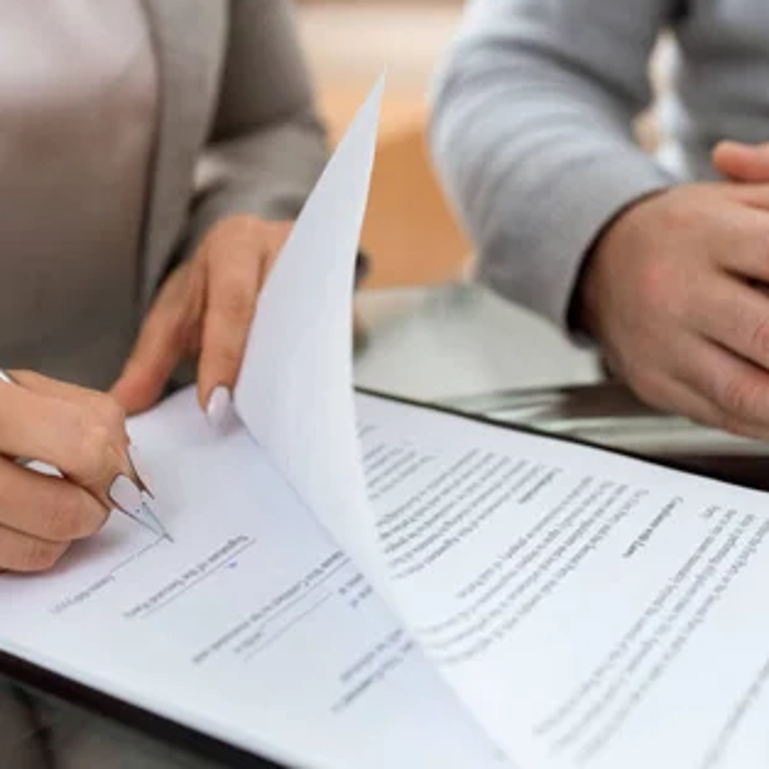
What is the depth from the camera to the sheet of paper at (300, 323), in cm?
47.2
